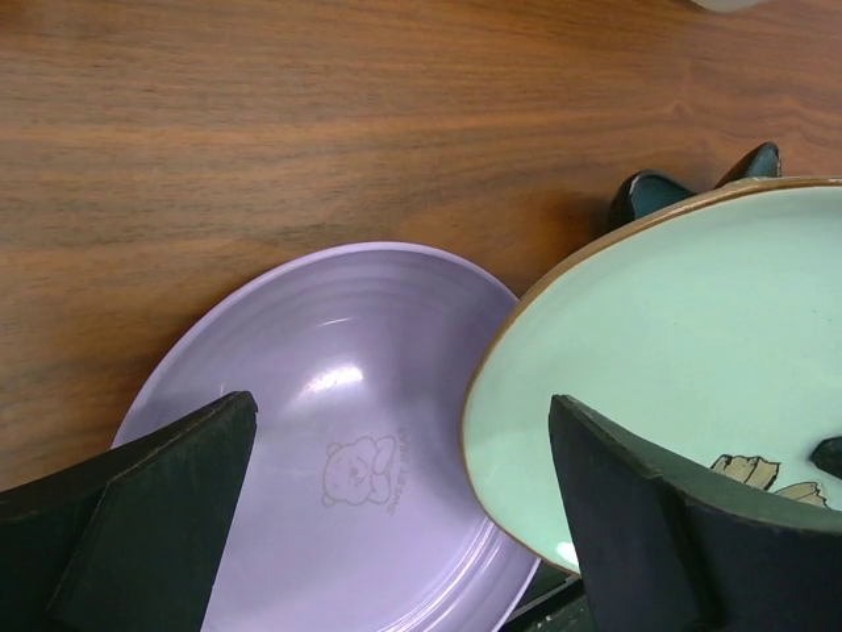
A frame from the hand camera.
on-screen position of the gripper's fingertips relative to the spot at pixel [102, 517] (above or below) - Above.
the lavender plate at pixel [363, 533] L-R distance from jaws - 2.0 cm to the left.
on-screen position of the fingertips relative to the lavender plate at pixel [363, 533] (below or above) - Above.
